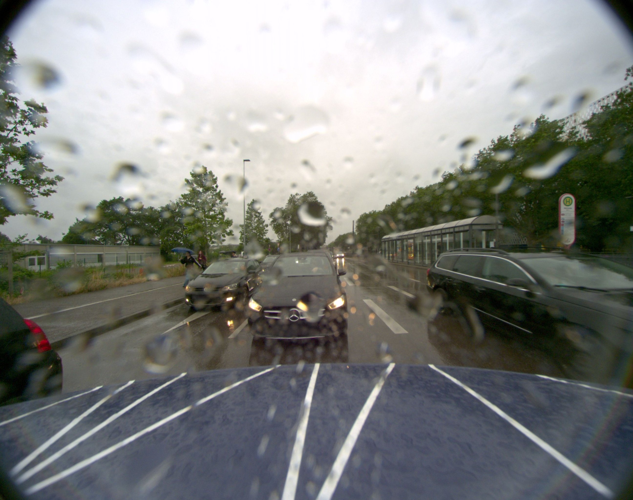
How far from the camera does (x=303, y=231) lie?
6364cm

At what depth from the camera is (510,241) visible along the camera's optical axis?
6608 centimetres

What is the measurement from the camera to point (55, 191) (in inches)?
312

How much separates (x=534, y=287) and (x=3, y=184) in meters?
14.6

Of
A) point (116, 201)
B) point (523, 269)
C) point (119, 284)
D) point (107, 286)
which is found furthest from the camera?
point (116, 201)

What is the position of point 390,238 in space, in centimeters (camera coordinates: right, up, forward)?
(829, 158, 2539)

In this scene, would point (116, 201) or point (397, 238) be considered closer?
point (397, 238)

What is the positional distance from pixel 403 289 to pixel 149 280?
1251cm

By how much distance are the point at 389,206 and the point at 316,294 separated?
65771mm

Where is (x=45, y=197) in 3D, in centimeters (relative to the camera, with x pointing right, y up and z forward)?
(-957, 191, 781)

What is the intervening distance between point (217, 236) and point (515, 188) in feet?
113

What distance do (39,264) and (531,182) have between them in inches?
2819

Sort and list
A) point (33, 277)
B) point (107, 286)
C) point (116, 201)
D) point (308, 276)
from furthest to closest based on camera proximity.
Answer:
point (116, 201), point (33, 277), point (107, 286), point (308, 276)

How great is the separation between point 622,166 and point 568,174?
20.2ft

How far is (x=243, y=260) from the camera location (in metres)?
30.9

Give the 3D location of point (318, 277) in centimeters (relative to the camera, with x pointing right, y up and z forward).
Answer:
(2, -61, 533)

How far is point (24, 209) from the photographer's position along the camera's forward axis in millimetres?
7455

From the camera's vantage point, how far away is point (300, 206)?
2332 inches

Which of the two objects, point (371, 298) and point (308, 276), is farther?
point (371, 298)

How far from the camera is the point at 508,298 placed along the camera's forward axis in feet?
10.5

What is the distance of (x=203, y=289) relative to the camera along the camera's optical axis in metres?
5.88

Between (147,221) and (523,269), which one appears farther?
(147,221)

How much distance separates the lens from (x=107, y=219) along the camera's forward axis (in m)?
53.6
